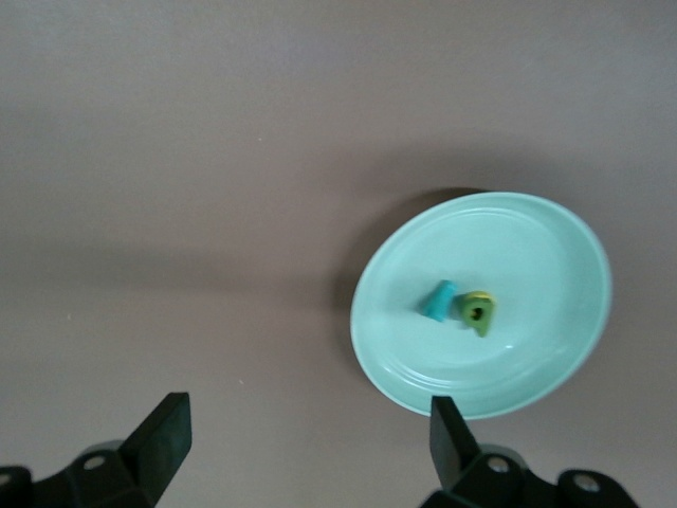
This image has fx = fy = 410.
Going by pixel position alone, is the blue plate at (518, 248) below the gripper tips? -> no
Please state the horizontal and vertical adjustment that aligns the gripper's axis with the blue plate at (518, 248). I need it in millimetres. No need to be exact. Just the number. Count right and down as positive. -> [+149, -48]
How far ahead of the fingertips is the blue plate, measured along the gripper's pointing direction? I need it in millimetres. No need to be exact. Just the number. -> 155
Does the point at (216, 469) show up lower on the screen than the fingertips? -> yes
